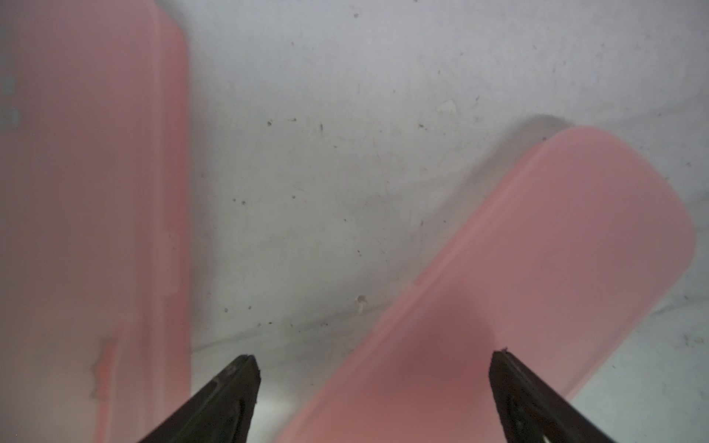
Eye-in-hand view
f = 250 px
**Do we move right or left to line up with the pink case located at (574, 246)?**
right

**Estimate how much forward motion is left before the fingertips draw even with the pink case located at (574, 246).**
31 mm

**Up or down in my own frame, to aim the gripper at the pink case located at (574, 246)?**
up

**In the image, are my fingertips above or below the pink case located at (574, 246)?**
below

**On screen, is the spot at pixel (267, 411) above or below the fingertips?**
below

